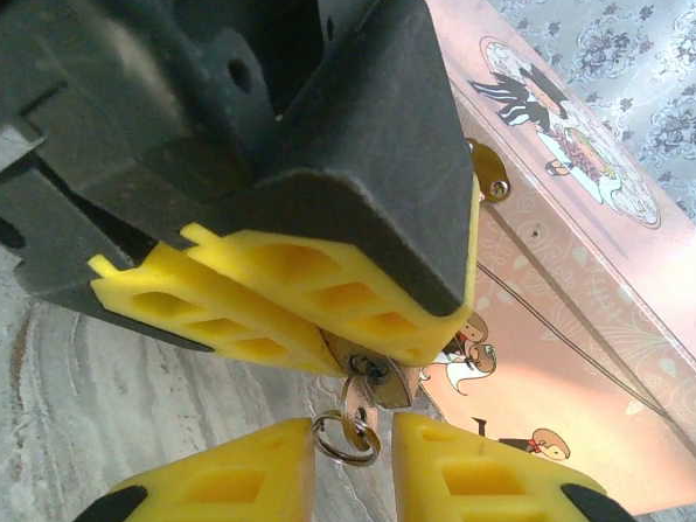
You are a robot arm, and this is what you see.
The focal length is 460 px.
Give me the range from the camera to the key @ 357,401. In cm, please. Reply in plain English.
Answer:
It's roughly 10.0 cm from the lens.
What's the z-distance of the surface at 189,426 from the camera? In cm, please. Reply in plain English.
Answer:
Looks like 12.3 cm.
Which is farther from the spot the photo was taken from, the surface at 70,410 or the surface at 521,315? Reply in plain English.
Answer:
the surface at 521,315
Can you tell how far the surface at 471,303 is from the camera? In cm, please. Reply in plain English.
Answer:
Depth: 7.0 cm.
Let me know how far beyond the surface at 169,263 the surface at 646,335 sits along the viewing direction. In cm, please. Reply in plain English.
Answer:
Something like 6.8 cm.
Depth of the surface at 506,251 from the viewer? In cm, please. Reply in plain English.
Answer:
Depth: 14.9 cm.
